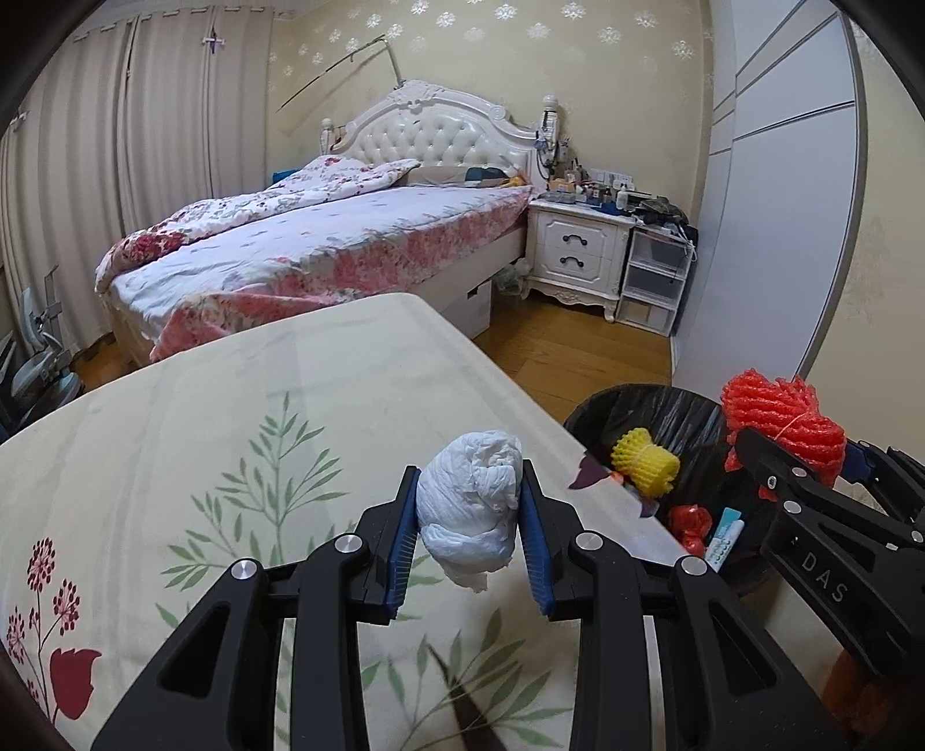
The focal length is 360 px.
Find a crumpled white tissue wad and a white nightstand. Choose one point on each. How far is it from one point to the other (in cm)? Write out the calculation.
Crumpled white tissue wad: pixel (471, 505), depth ~ 9.3 cm
White nightstand: pixel (577, 255), depth ~ 164.6 cm
Offset across the image ~ 89.4 cm
Depth offset = 164.6 - 9.3 = 155.3 cm
Straight-line distance = sqrt(offset across the image**2 + depth offset**2) = sqrt(89.4**2 + 155.3**2) = 179.2 cm
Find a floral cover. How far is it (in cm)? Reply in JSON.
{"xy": [324, 241], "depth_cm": 71.5}
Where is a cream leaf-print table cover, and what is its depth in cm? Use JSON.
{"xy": [231, 415], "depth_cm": 23.4}
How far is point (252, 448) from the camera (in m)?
0.209
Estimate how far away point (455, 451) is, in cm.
10.1
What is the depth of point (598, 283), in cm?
168.7
